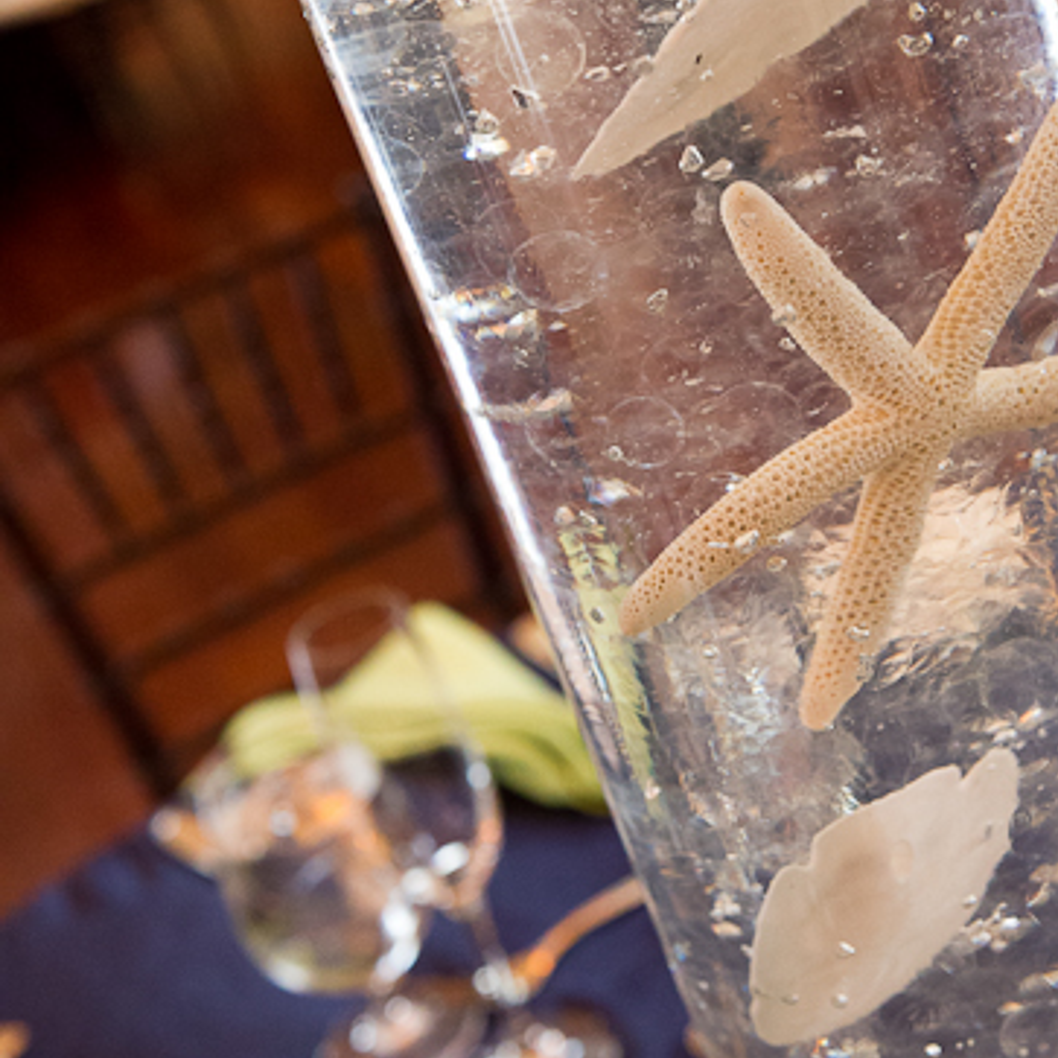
The green napkin seen at (424, 712) and the wine glass base seen at (400, 1047): distance?
14.2 cm.

Depth ordering question: the green napkin seen at (424, 712) in front of the surface at (607, 371) relative to the camera?
No.

Let me check the distance from the surface at (802, 435) to the surface at (607, 371).
4.6 cm.

What's the depth of the wine glass seen at (447, 858) in this frame?
98.2 cm.

